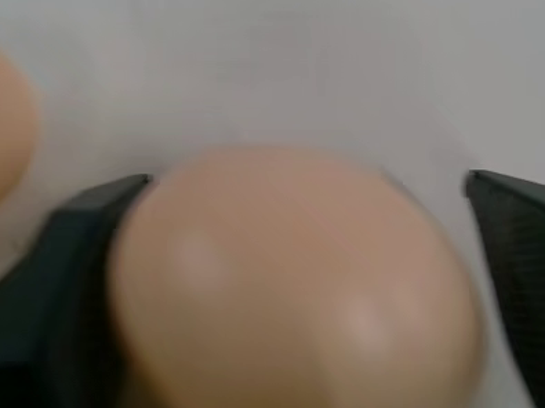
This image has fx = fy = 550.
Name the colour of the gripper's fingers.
The gripper's fingers are black.
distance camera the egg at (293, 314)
about 0.063 metres
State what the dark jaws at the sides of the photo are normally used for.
They are normally used for grasping and holding objects.
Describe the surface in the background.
The background is a plain, pale grey or whitish surface.
